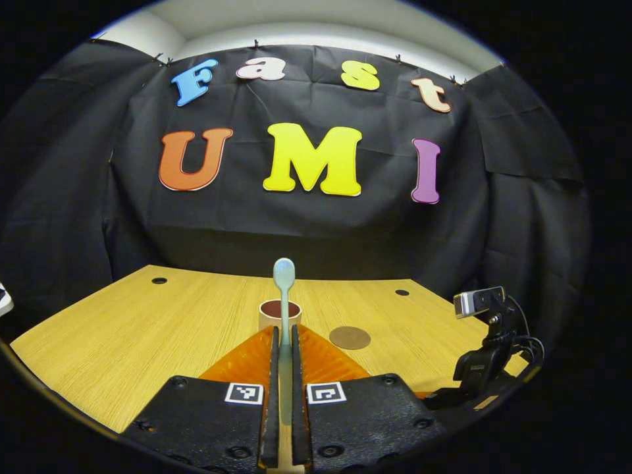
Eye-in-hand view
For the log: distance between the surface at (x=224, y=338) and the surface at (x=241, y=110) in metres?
0.858
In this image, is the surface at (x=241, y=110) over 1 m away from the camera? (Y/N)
N
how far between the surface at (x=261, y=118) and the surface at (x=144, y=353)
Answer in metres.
0.863
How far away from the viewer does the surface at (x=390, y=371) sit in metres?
0.280
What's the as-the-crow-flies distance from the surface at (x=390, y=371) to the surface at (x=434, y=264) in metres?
0.638
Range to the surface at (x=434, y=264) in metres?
0.787
